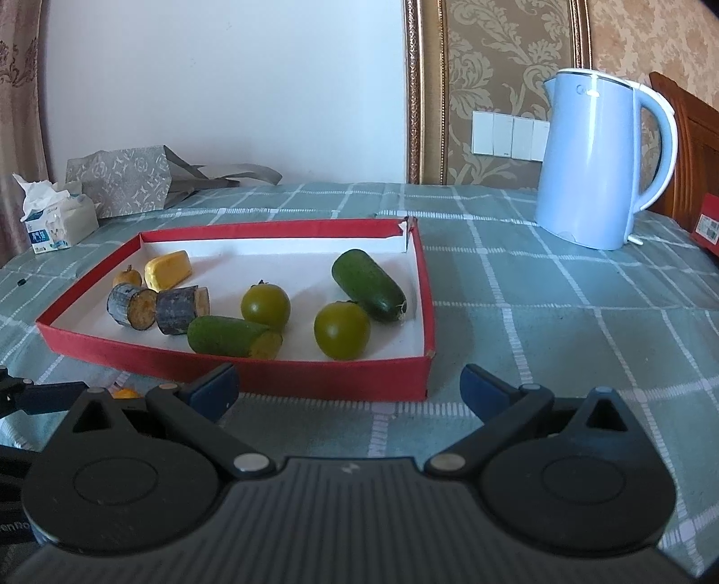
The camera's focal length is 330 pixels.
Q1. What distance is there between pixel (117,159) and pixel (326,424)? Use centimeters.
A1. ~60.8 cm

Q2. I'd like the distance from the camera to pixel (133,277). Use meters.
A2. ~0.273 m

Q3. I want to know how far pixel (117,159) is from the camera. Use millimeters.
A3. ~483 mm

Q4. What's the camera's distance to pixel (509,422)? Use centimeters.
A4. ~6.8 cm

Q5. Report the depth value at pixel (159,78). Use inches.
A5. ~26.4 in

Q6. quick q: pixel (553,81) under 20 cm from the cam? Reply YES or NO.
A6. NO

